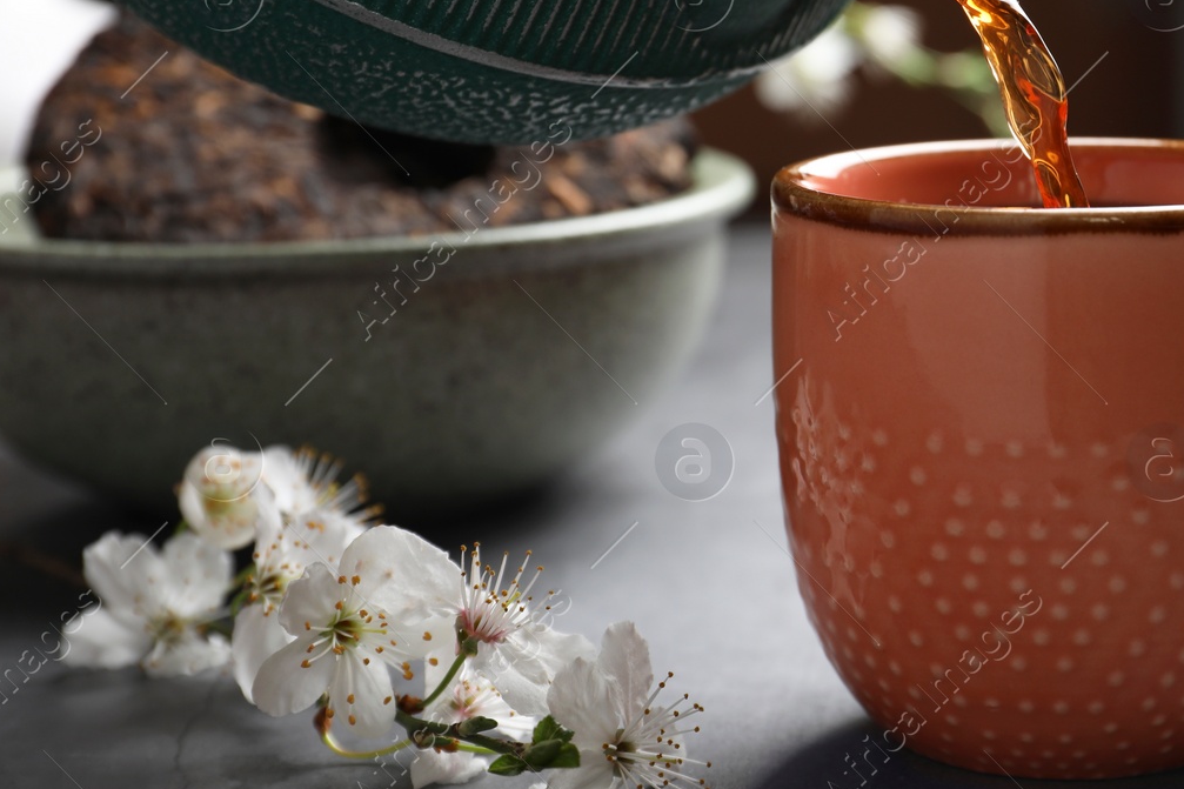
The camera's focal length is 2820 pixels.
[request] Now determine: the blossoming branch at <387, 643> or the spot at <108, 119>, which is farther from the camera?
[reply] the spot at <108, 119>
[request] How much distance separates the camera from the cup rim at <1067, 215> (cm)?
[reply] 34.2 centimeters
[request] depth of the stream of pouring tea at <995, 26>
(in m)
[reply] 0.366 meters
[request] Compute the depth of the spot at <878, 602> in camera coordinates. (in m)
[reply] 0.362 meters
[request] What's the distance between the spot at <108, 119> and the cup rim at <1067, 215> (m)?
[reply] 0.195 meters
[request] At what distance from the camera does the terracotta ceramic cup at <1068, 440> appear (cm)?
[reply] 34.6 centimeters
